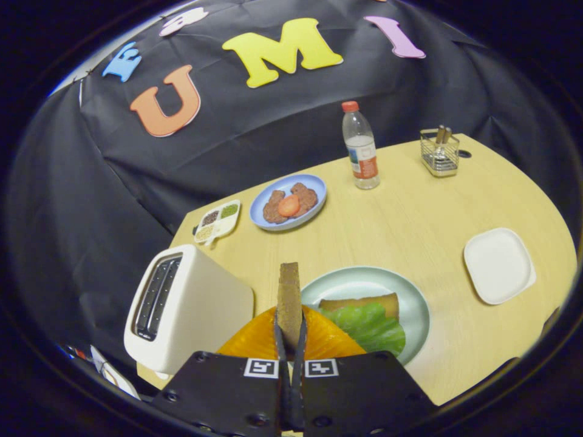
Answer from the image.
What's the range from the camera to pixel (147, 169)? In mm, please. Just the number.
Answer:
666
Need to know if the white toaster near (185, 306) is further from the camera than the orange ridged dish near (258, 340).
Answer:
yes
closer one? the small condiment tray near (217, 221) / the green lettuce leaf near (370, 326)
Answer:
green lettuce leaf
Between the pale green plate near (361, 282) and the tomato slice near (288, 202), which is further from where the shot was taken?
Answer:
tomato slice
